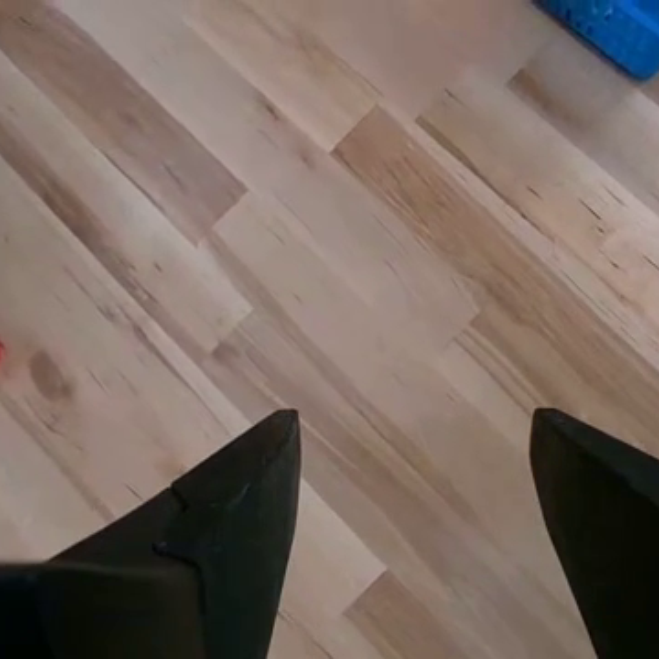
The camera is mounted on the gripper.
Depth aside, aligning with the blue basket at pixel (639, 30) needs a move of 0.110 m right and 0.088 m up.
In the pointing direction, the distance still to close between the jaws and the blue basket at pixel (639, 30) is 0.197 m.
